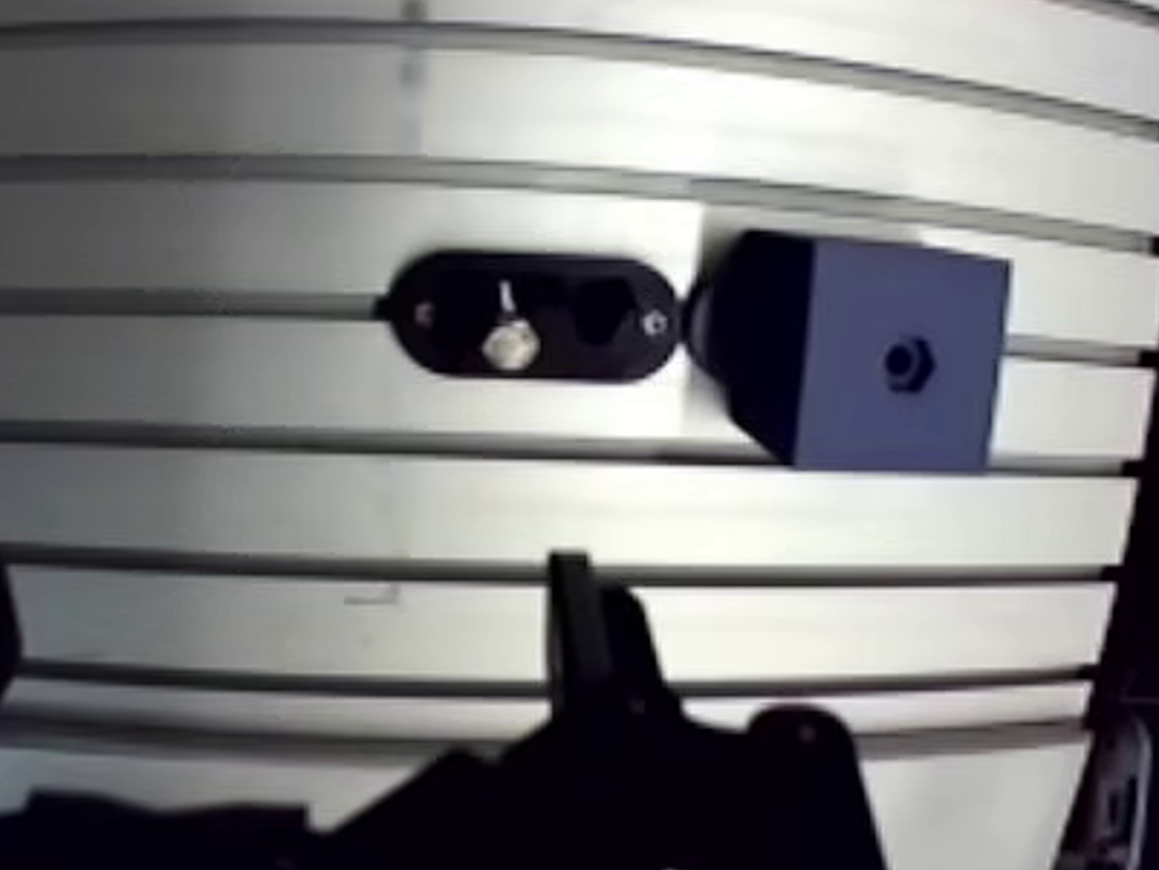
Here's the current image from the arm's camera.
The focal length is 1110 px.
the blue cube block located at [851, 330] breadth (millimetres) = 73
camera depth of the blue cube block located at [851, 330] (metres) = 0.338
